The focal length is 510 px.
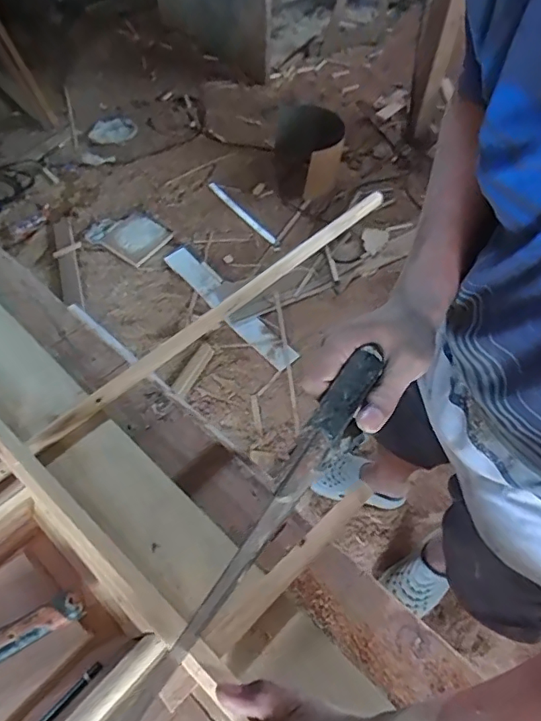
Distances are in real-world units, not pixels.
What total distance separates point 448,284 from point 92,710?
45.9 cm

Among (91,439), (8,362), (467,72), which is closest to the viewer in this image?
(467,72)

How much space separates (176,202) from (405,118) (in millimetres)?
1193

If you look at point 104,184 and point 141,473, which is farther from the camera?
point 104,184

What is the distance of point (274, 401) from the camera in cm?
158.0

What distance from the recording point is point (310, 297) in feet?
5.954

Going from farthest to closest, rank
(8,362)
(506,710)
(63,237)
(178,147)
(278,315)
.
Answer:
(178,147) → (63,237) → (278,315) → (8,362) → (506,710)

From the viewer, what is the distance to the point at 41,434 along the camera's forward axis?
53.8 centimetres

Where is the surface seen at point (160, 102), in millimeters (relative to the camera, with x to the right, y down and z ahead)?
(-566, -1327, 2611)

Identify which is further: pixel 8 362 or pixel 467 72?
pixel 8 362

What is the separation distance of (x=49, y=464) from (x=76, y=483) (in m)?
0.037

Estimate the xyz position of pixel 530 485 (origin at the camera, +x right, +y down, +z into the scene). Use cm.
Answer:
(25.9, 12.5, 50.8)

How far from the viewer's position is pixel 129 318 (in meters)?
1.773

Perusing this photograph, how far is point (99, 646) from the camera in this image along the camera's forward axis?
1.498 feet

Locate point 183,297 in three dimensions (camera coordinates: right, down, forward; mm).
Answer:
(-311, -226, 1817)

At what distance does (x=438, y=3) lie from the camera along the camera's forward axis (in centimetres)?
186.4

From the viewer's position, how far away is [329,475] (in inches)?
55.45

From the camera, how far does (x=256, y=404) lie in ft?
5.179

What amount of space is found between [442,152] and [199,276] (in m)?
1.454

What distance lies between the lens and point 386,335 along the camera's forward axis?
1.355 feet

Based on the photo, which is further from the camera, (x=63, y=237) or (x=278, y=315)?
(x=63, y=237)

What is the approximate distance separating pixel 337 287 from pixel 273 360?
0.397 m

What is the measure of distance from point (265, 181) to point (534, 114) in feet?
6.395
